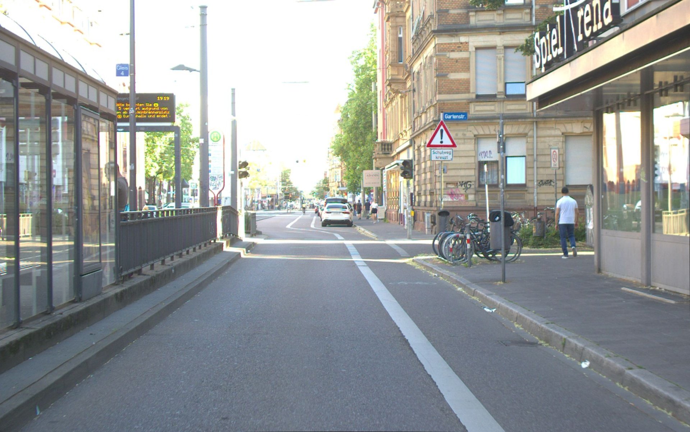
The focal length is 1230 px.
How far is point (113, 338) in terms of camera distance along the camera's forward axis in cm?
1260

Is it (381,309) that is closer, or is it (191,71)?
(381,309)

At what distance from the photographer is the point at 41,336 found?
10684 mm

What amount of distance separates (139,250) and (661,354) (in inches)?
326

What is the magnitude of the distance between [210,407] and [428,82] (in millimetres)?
51910

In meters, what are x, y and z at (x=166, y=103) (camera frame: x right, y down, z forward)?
(-3.56, -2.17, 24.96)

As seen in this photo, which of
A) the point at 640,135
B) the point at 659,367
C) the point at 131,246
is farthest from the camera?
the point at 640,135

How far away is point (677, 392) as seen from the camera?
9.51 metres

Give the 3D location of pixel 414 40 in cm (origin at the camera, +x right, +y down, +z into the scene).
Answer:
(401, -939, 6824)

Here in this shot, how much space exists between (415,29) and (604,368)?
57.8 metres

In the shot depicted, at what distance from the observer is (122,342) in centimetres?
1222

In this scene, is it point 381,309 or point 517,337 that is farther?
point 381,309

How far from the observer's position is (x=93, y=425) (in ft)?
28.1

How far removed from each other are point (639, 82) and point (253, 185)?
32.1 metres

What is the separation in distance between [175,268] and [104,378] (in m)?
10.3

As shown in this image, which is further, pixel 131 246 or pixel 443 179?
pixel 443 179

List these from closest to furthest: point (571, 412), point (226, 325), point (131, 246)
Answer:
point (571, 412)
point (226, 325)
point (131, 246)

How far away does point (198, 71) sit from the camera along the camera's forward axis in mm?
32526

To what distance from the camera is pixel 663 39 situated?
1426 centimetres

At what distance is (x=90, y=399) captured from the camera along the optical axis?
9691 mm

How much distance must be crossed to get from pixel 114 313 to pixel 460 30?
3839 centimetres

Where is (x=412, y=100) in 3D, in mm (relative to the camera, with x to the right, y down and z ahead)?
(4101, -6543, 72929)

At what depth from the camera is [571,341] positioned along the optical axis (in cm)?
1322
